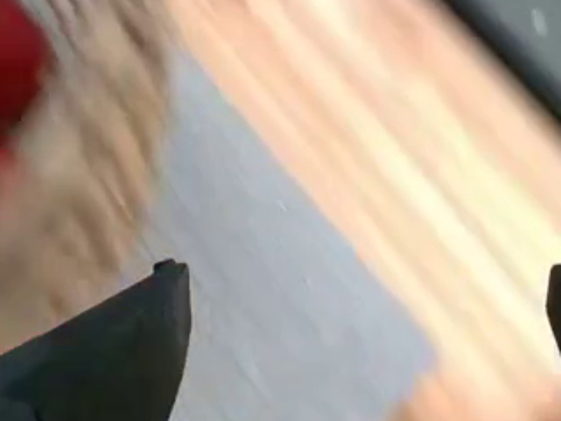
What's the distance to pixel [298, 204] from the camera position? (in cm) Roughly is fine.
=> 37
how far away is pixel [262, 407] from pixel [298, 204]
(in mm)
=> 128
